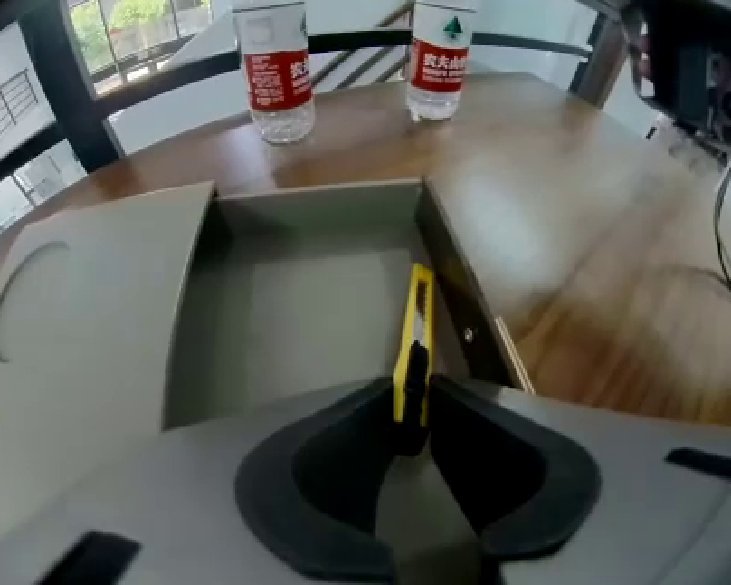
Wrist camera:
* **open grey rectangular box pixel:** (303, 312)
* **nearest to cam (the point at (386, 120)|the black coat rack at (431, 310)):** black coat rack not found
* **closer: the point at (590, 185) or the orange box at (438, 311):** no orange box visible
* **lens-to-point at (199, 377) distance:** 15.1 centimeters
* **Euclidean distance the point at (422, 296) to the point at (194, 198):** 15.5 centimeters
